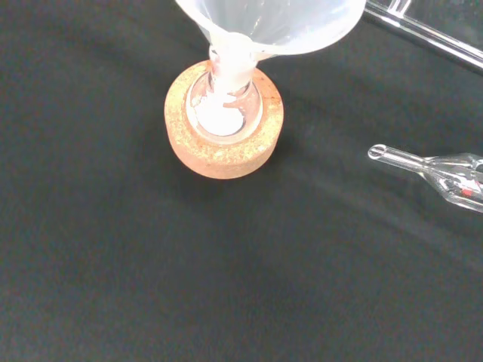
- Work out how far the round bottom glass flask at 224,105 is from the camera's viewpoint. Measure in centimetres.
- 28.7 centimeters
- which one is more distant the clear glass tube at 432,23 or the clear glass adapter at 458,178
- the clear glass tube
